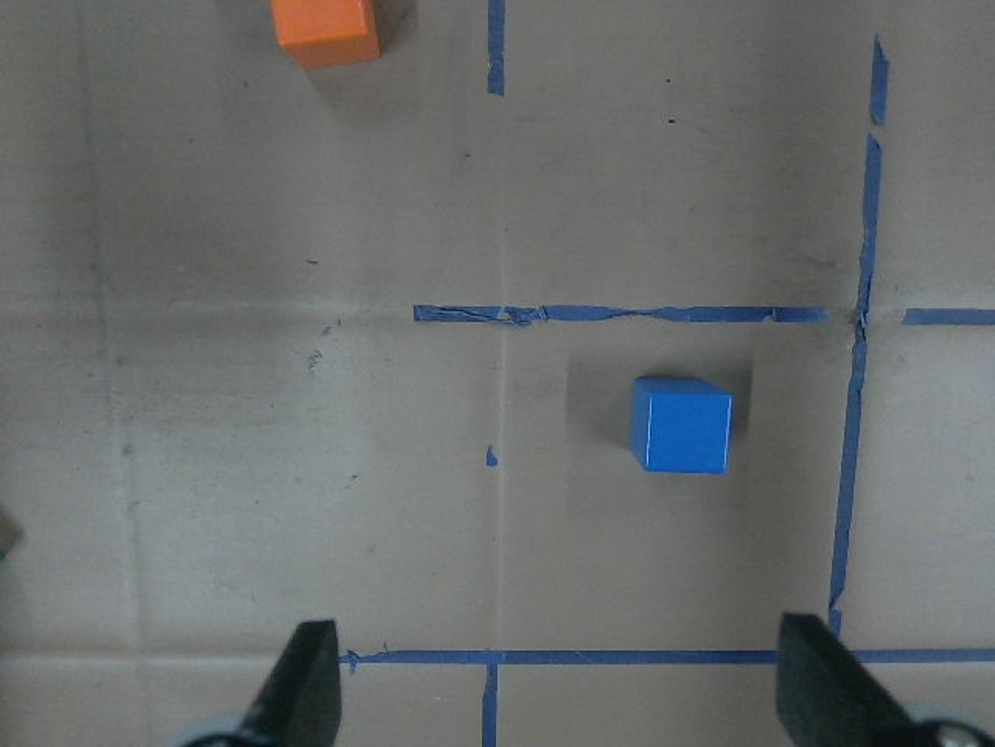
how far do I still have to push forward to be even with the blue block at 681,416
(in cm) 26.4
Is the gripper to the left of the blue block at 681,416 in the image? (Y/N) Y
